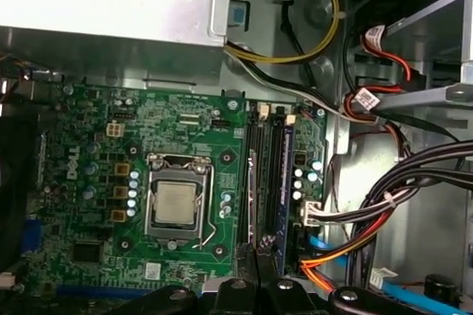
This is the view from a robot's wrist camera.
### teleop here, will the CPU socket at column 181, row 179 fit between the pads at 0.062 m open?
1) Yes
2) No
1

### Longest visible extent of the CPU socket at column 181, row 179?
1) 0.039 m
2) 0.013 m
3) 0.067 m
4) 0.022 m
3

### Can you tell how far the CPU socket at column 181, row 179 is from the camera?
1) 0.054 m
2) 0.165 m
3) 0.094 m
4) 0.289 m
4

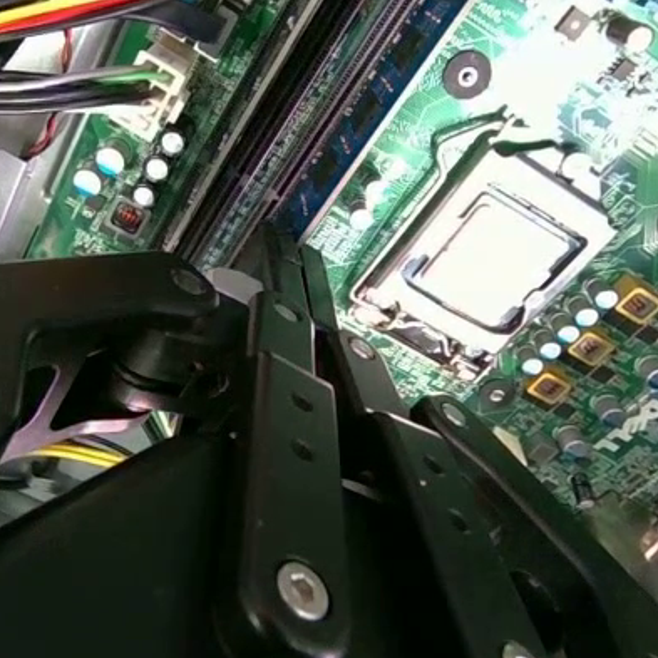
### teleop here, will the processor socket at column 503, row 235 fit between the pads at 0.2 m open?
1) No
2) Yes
2

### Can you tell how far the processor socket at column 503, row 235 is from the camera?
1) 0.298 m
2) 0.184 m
2

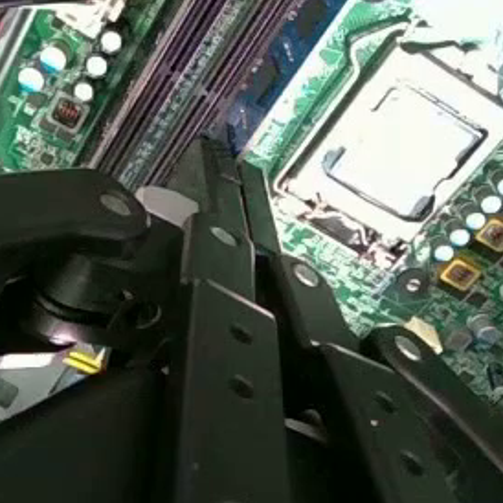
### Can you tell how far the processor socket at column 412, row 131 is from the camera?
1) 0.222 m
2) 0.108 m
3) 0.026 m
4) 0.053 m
1

